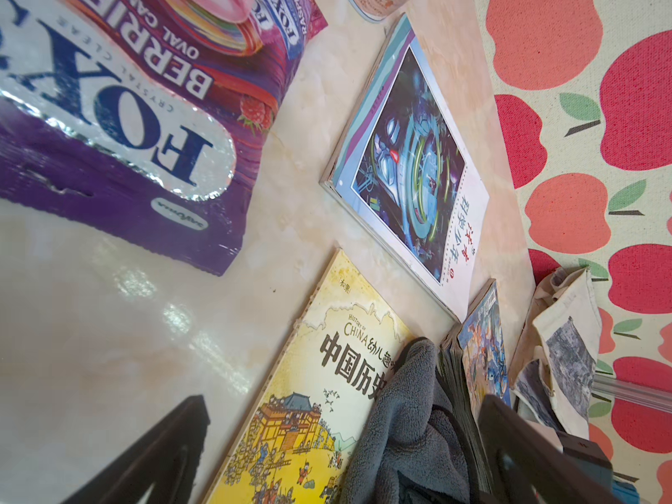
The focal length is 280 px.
Which lies at a shorter distance from the camera: the spot at <202, 305> or the spot at <145, 230>?
Answer:
The spot at <145, 230>
how far between the spot at <145, 230> and the spot at <202, 305>
Answer:
Roughly 4.3 cm
Compare the spot at <168, 200> with the spot at <475, 447>: which one is closer to the camera?
Answer:
The spot at <168, 200>
Which is at less depth: the spot at <219, 150> or the spot at <525, 139>?
Answer:
The spot at <219, 150>
The spot at <475, 447> from the spot at <225, 95>, distance?
Answer:
Roughly 39.7 cm
the depth at the spot at <225, 95>?
Answer:
Roughly 12.6 cm
Checking: how far is the spot at <525, 139> from the spot at <219, 150>?
Answer:
Roughly 56.2 cm
